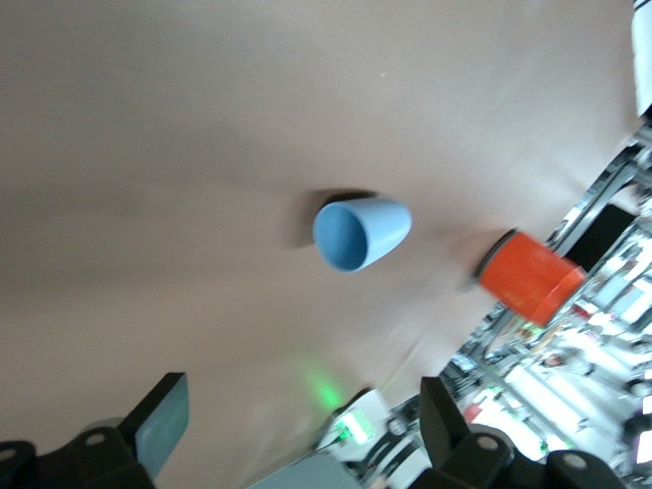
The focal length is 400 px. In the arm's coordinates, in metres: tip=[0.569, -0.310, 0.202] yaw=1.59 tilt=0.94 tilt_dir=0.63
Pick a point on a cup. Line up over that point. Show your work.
Cup: at (340, 231)
Going straight down, the gripper lands at: (130, 173)
Offset right in the picture ≈ 0.181 m
Offset up in the picture ≈ -0.156 m
Picture right, in the arm's axes = (cos(yaw), sin(yaw)) = (cos(1.59), sin(1.59)) = (-0.019, 1.000)
Picture up, in the arm's axes = (-sin(yaw), cos(yaw)) = (-1.000, -0.019)
Move = offset right * picture right + offset up * picture up = 0.181 * (-0.019, 1.000) + (-0.156) * (-1.000, -0.019) = (0.153, 0.184) m
New position = tip + move = (0.569, -0.310) + (0.153, 0.184) = (0.722, -0.126) m
Distance to move = sqrt(0.153^2 + 0.184^2) = 0.239 m
Lined up before the move (within 0.02 m)? 0.239 >= 0.02, so no
